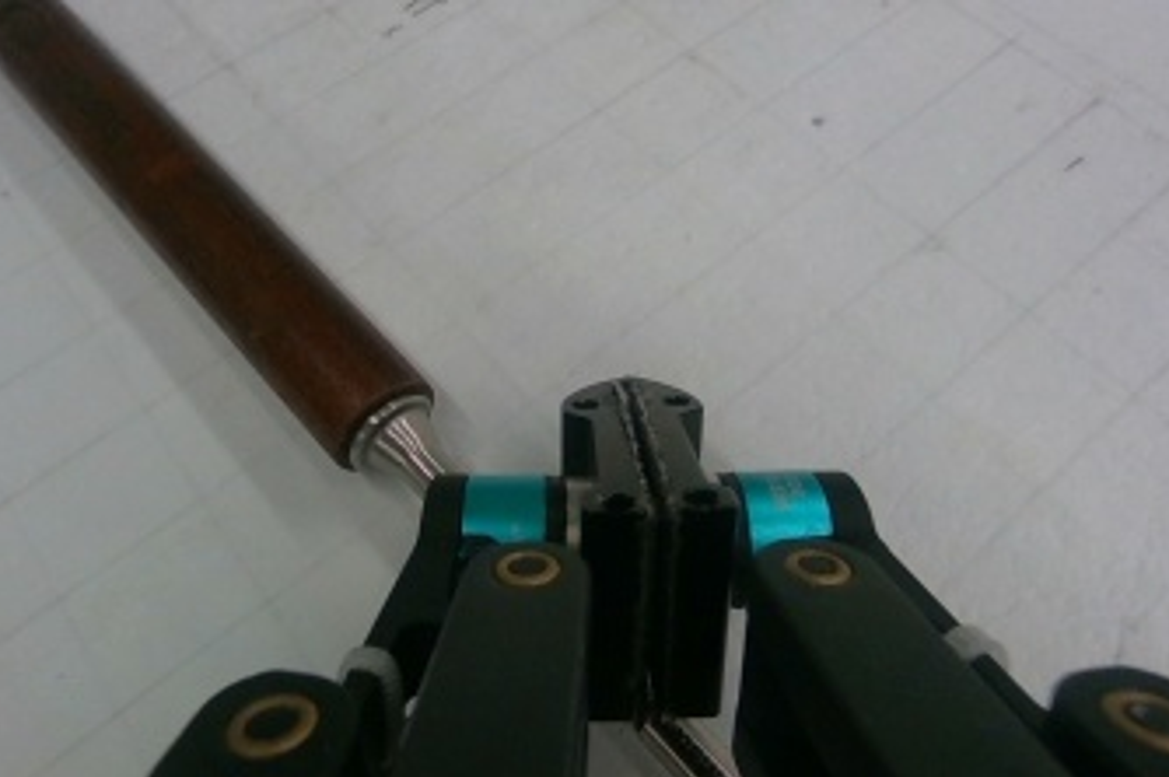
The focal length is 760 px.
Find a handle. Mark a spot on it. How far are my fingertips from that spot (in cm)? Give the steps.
Where the fingertips would meet: pixel (605, 463), depth ≈ 11.2 cm
Handle: pixel (327, 358), depth ≈ 11.1 cm
Ahead = object depth - fingertip depth = 11.1 - 11.2 = -0.1 cm
Right of the fingertips ≈ -4.1 cm
Down from the fingertips ≈ -1.5 cm
Straight-line distance = sqrt(ahead^2 + right^2 + down^2) = sqrt((-0.1)^2 + (-4.1)^2 + (-1.5)^2) = 4.4 cm
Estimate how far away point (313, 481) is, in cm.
11.4
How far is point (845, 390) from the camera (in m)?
0.11
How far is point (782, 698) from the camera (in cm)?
6.4
